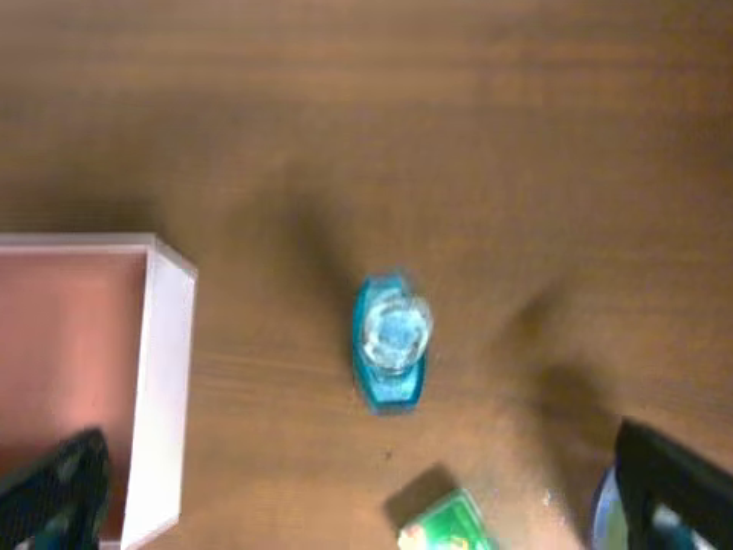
Along the viewing direction, how far away is the surface at <310, 40> in centimetres?
I'd estimate 47.7 cm.

Point to a small blue bottle, then give the depth in centimetres.
<393, 342>, 22.6 cm

